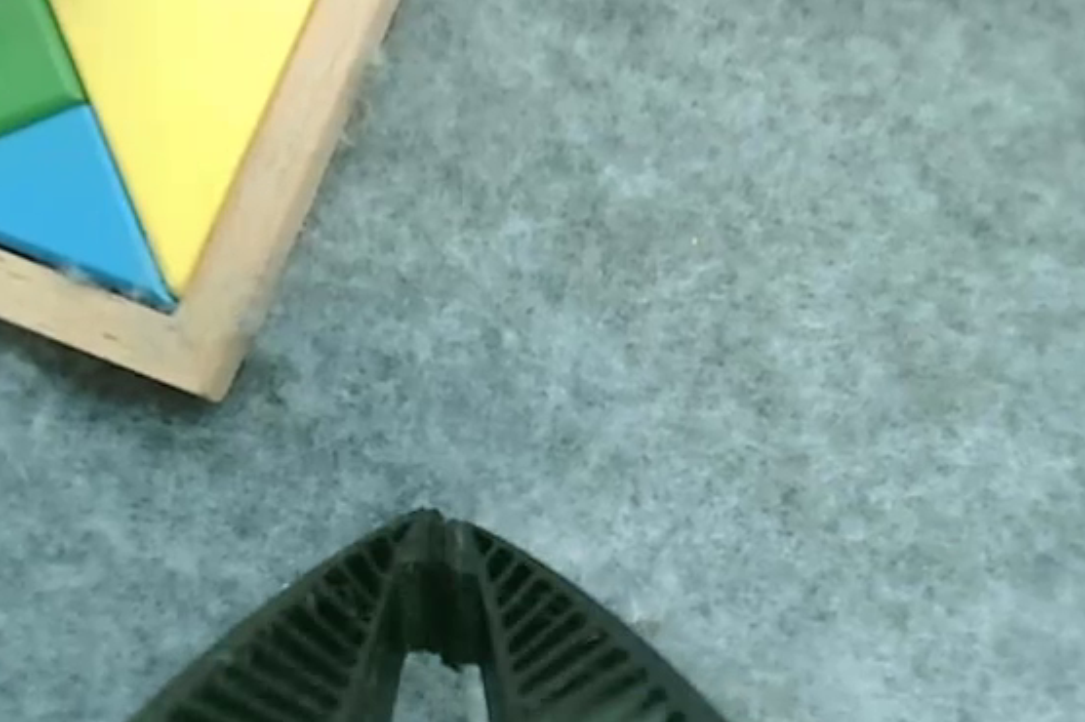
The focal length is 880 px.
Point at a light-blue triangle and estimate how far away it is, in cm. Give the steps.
Location: (40, 196)
Edge pixels: (23, 253), (81, 105)
Span in pixels = √((81 - 23)² + (253 - 105)²) = 159 px
True span ≈ 2.4 cm
Distance = focal length × true span / span in pixels = 880 × 2.4 / 159 = 13.3 cm
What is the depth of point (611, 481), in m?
0.138
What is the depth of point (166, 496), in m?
0.134
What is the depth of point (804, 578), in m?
0.137
